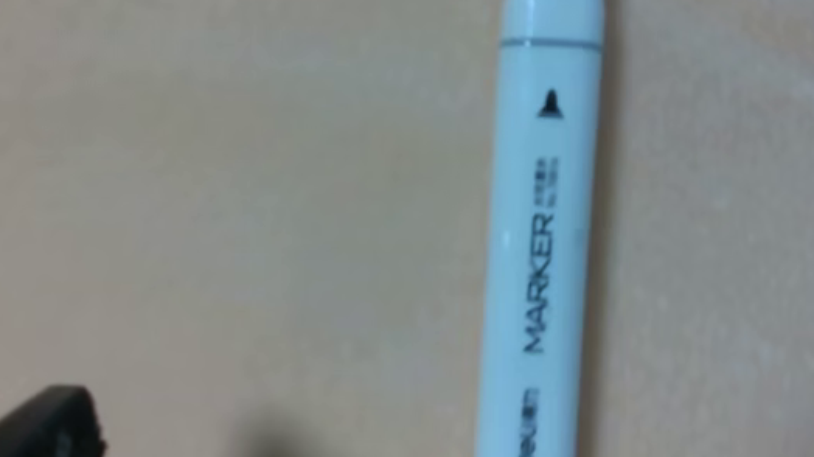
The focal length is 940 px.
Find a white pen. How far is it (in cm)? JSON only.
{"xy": [552, 17], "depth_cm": 13.7}
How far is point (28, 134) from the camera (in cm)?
15.1
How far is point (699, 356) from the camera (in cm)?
15.0
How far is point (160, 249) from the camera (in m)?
0.151
